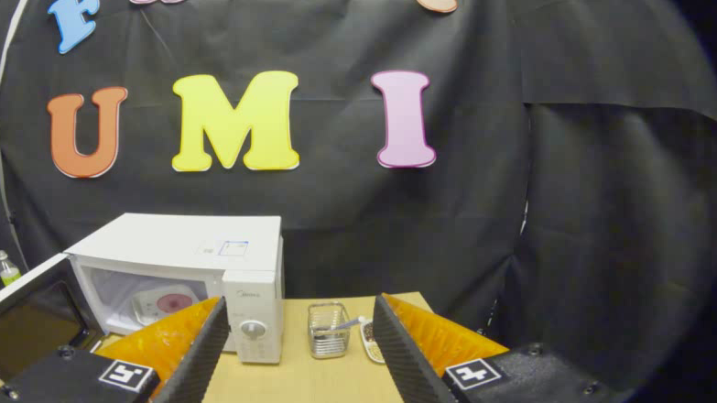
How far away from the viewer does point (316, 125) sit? about 28.4 in
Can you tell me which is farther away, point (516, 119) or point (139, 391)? point (516, 119)
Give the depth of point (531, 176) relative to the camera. about 31.4 in
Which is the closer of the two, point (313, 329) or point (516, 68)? point (313, 329)
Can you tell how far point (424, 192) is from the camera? about 31.3 in
